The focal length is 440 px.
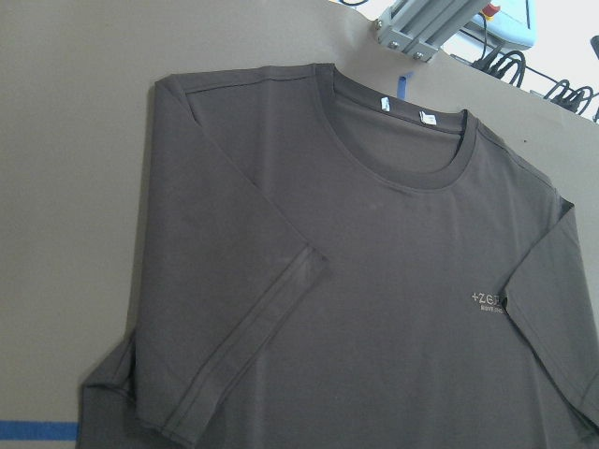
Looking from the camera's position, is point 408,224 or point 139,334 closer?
point 139,334

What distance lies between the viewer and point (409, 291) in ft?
1.269

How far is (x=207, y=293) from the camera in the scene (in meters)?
0.306

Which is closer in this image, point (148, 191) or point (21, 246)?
point (21, 246)

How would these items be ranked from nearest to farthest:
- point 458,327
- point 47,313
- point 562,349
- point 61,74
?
point 47,313
point 61,74
point 458,327
point 562,349

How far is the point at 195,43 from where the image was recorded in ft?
1.196

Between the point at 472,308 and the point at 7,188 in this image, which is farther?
the point at 472,308

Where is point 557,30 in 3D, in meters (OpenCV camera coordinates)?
(0.507, -0.388, 0.852)

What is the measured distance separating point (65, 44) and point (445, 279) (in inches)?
14.55

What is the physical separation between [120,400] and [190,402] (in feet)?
0.138

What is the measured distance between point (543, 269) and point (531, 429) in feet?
0.541

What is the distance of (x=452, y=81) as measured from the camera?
497mm

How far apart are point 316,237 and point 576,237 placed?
349 mm

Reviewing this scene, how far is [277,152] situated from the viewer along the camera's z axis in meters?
0.368

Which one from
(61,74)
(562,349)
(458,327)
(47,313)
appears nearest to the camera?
(47,313)

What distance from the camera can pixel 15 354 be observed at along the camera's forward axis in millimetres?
251

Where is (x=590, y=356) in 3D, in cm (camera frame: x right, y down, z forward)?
(31.2, 14.0, 46.6)

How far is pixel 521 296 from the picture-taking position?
444 millimetres

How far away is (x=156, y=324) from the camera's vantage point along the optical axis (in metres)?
0.283

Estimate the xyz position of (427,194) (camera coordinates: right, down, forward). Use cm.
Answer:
(12.6, -3.3, 43.0)

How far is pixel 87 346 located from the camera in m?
0.268

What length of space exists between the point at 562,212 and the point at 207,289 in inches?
17.19

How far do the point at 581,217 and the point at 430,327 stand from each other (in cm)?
29.2
